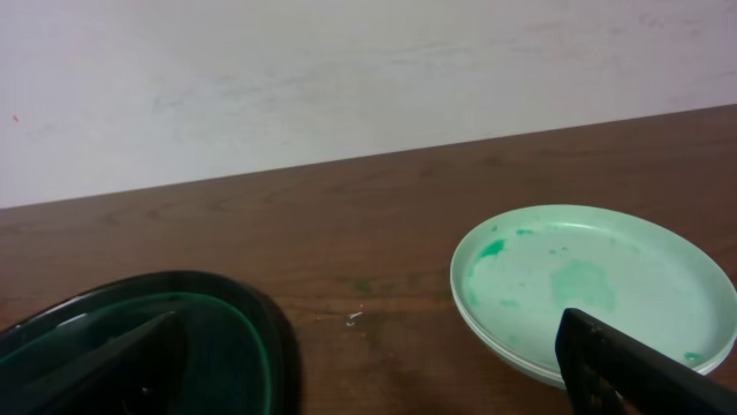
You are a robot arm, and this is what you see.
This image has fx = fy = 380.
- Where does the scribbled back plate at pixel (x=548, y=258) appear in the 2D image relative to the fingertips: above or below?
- In the 2D image, the scribbled back plate at pixel (x=548, y=258) is above the fingertips.
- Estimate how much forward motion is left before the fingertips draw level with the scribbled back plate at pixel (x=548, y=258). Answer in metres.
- 0.208 metres from the fingertips.
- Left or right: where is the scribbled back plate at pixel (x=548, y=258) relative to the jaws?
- Right, judging by the image.
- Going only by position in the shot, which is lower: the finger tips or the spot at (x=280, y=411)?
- The spot at (x=280, y=411) is lower in the shot.
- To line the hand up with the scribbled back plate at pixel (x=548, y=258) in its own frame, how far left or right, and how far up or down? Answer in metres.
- Move the gripper 0.160 metres right and 0.107 metres down.
